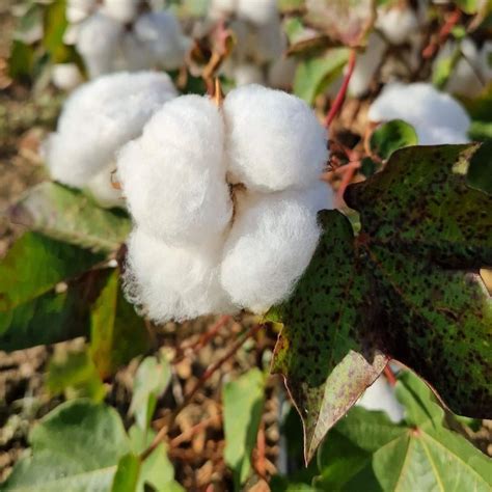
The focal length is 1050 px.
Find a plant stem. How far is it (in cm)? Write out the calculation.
Pixel: (197, 387)
Endpoints: (140, 458), (254, 325)
Span in the image = sqrt((254 - 140)**2 + (458 - 325)**2) = 175 px
True span ~ 6.3 cm
Distance = focal length * true span / span in the image = 1050 * 6.3 / 175 = 37.8 cm
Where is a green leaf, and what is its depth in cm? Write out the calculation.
Pixel: (328, 335)
Endpoints: (307, 460), (338, 213)
Span in the image = sqrt((338 - 307)**2 + (460 - 213)**2) = 249 px
True span ~ 6.7 cm
Distance = focal length * true span / span in the image = 1050 * 6.7 / 249 = 28.3 cm
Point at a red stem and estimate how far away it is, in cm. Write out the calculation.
Pixel: (342, 90)
Endpoints: (328, 127), (355, 51)
Span in the image = sqrt((355 - 328)**2 + (127 - 51)**2) = 81 px
True span ~ 2.9 cm
Distance = focal length * true span / span in the image = 1050 * 2.9 / 81 = 37.6 cm
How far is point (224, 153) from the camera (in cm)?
28.6
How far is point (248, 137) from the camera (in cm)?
28.1
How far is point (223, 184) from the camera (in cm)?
28.5
